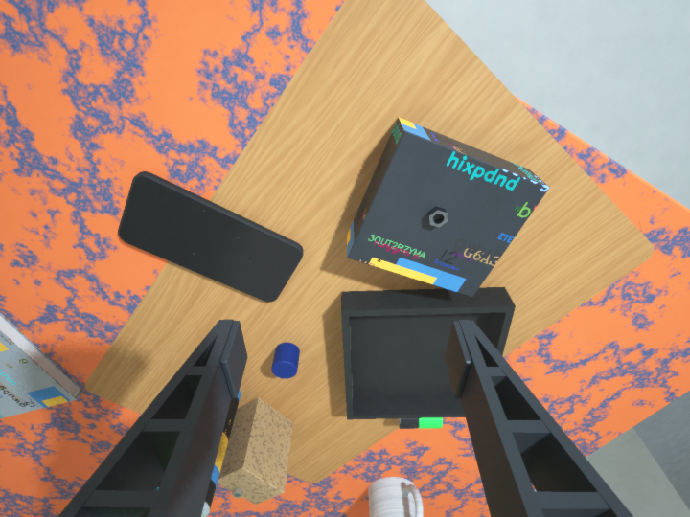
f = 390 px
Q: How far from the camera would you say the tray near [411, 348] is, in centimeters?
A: Approx. 41.8cm
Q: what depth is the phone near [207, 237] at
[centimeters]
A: Approx. 33.8cm
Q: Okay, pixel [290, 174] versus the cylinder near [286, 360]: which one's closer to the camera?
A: Pixel [290, 174]
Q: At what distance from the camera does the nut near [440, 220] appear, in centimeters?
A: Approx. 29.1cm
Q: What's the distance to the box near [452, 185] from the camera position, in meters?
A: Approx. 0.279m
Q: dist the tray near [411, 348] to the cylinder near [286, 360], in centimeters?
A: Approx. 13.3cm
